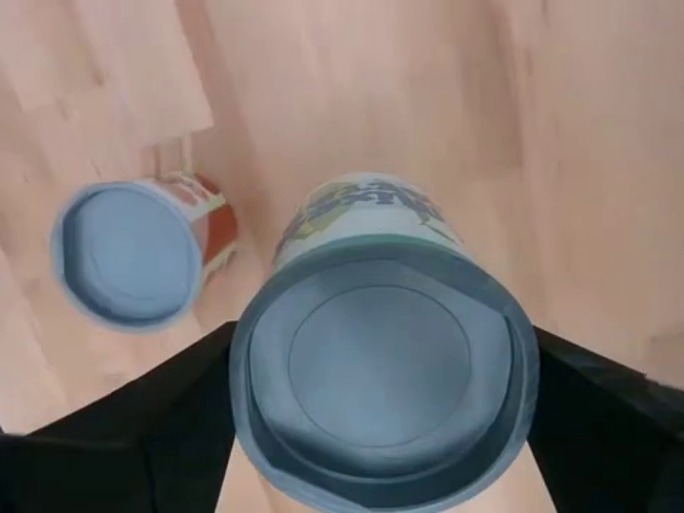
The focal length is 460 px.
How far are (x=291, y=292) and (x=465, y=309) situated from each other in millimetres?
34

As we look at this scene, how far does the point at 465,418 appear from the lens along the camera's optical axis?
0.096 meters

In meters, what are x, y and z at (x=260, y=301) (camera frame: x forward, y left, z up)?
(0.088, 0.016, -0.009)

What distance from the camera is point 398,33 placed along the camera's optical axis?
0.690 feet

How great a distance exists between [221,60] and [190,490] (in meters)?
0.198

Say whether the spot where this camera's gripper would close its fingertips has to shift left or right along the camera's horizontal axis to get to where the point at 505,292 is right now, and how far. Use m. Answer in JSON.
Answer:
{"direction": "right", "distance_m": 0.021}

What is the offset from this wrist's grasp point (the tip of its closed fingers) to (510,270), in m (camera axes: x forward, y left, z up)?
(0.127, -0.077, 0.013)

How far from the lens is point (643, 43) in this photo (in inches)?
8.08

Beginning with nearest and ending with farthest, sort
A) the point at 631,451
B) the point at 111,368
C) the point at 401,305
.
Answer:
the point at 631,451 → the point at 401,305 → the point at 111,368

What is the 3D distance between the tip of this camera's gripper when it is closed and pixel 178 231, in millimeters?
111

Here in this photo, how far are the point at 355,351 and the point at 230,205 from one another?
0.158 m

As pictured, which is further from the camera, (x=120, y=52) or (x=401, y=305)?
(x=120, y=52)

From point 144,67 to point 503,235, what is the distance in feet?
0.634

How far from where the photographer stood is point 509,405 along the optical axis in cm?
9.3

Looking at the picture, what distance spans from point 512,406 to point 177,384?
0.064 m

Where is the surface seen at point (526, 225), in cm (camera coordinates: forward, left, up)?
(23.0, -9.1, 1.5)

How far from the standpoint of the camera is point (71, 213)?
0.606 ft

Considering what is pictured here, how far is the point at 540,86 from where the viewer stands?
21.3 cm

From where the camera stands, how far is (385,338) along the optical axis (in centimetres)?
9.3

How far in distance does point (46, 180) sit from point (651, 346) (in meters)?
0.329

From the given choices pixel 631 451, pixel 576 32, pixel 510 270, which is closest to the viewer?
pixel 631 451

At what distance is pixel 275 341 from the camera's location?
3.73 inches

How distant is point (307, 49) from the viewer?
0.703 feet

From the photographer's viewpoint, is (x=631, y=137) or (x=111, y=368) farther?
(x=111, y=368)

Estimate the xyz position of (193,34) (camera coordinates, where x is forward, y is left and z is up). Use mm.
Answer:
(215, 70, 104)

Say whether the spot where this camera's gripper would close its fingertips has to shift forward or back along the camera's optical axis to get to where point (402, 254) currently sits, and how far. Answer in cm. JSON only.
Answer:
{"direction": "back", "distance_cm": 2.5}

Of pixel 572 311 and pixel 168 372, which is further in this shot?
pixel 572 311
